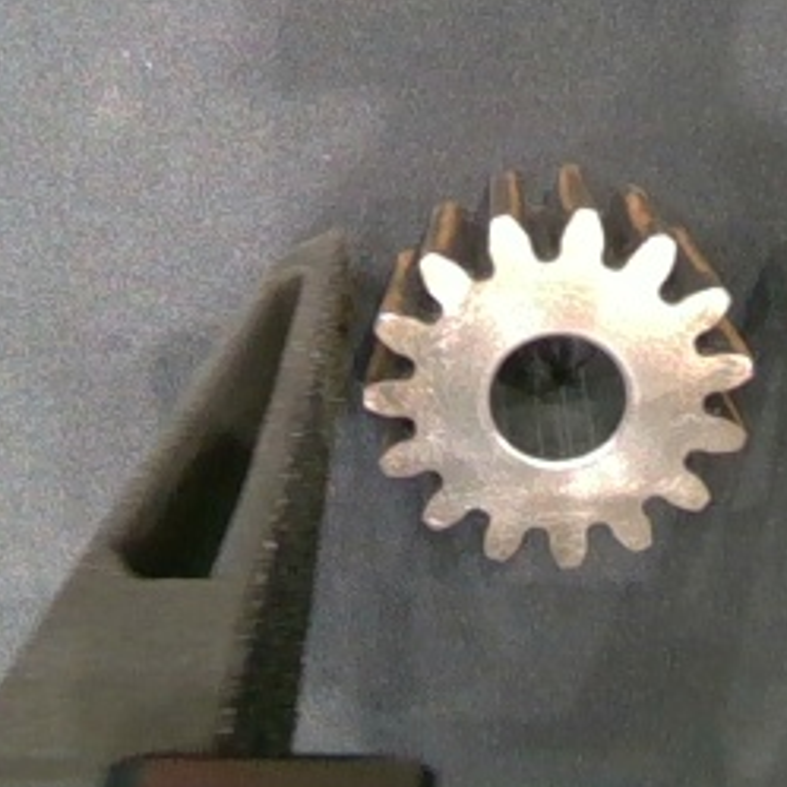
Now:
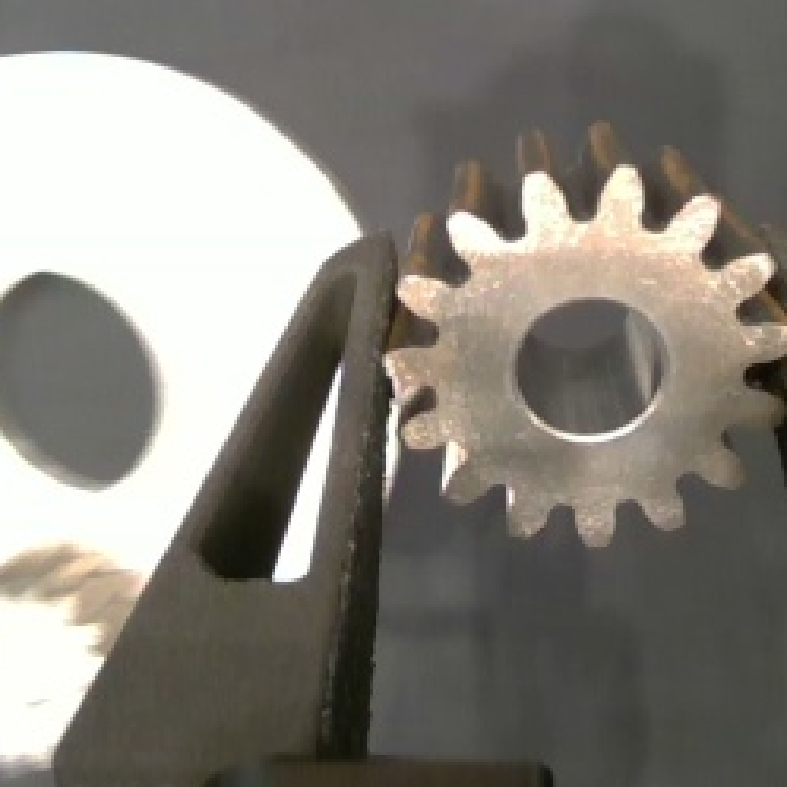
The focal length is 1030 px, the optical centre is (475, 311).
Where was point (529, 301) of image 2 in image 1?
moved
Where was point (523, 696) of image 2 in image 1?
out of view
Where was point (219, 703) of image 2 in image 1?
on the gripper
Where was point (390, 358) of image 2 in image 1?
on the gripper
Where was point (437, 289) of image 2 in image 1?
moved
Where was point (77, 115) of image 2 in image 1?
out of view
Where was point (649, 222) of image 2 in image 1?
on the gripper
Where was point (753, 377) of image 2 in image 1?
on the gripper
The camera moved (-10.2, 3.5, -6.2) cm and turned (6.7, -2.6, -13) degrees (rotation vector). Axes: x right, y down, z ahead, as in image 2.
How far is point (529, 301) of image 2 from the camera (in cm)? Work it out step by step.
In image 1: it moved, so can't triangulate
Depth by eye ≈ 10.2 cm
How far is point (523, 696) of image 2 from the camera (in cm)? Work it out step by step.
In image 1: out of view, so can't triangulate
Depth by eye ≈ 23.0 cm
